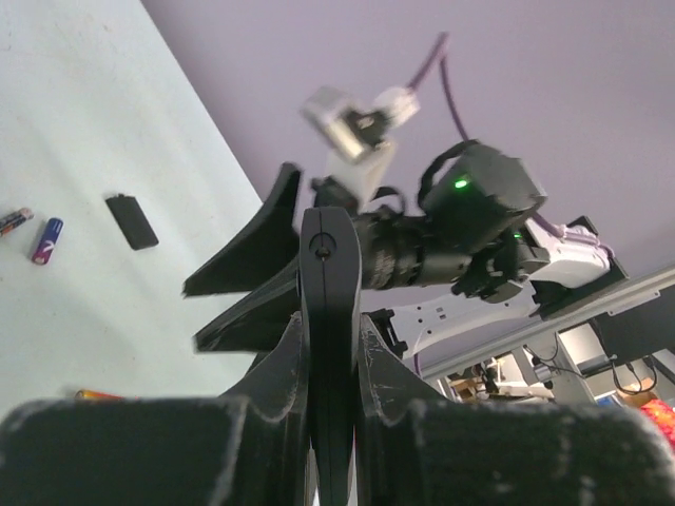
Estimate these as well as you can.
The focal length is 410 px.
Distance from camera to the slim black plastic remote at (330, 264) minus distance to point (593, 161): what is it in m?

-0.675

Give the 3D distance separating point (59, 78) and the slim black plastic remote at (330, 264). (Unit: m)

0.473

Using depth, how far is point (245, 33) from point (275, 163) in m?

0.241

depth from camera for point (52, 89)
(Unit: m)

0.402

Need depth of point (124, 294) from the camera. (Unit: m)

0.365

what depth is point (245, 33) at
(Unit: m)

0.753

